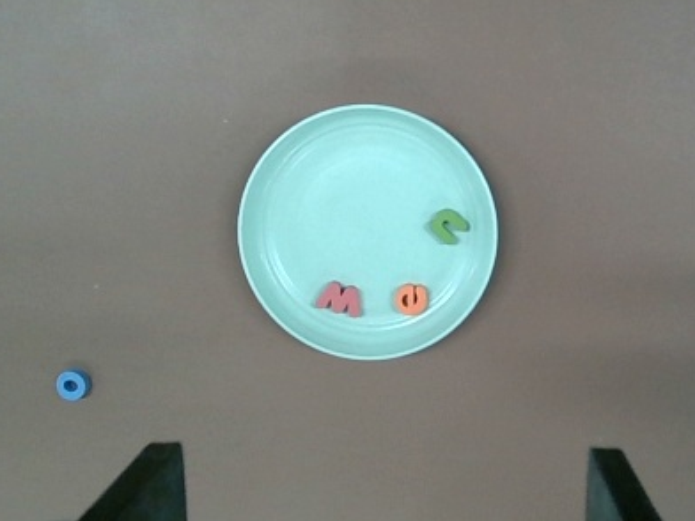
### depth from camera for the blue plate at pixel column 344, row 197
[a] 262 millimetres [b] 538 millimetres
[b]

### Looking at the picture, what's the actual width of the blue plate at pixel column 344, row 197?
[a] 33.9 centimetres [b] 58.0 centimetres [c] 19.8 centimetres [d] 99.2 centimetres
[c]

